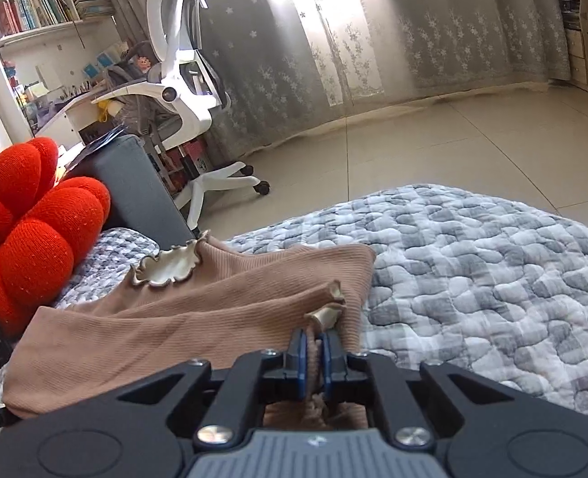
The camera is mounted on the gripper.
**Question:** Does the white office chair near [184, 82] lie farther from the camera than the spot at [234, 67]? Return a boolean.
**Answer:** false

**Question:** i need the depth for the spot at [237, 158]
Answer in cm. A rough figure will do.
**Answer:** 196 centimeters

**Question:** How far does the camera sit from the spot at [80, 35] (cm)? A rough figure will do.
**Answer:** 144 centimeters

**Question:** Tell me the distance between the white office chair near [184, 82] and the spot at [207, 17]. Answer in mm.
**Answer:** 761 millimeters

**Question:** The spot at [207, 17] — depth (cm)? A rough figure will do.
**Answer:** 149 centimeters

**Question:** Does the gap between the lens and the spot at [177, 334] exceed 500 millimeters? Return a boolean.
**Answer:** false

